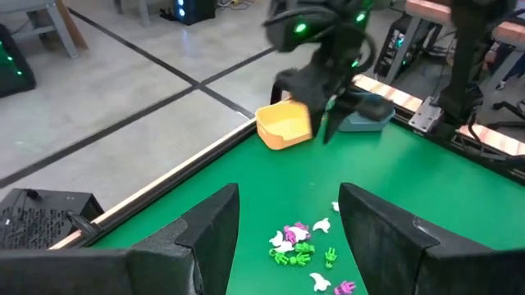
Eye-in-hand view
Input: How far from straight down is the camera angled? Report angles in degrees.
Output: 45
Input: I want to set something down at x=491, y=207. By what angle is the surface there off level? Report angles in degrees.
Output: 0
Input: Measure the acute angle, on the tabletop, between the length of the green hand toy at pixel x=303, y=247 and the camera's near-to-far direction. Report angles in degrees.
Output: 87
